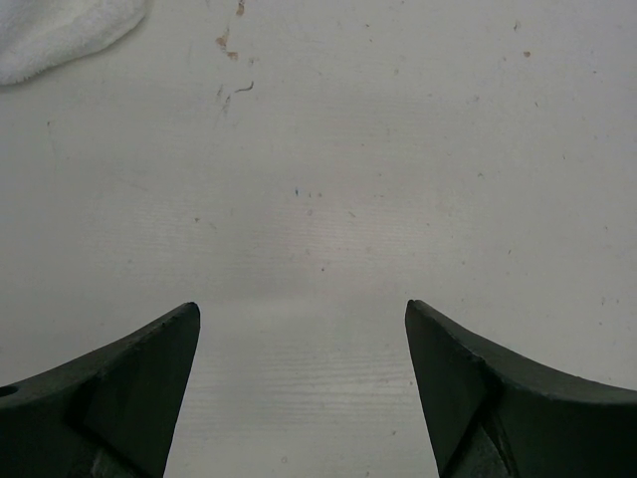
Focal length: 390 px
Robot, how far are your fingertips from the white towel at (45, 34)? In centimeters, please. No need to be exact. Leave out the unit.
28
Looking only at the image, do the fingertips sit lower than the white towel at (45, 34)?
yes
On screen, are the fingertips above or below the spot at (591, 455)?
above
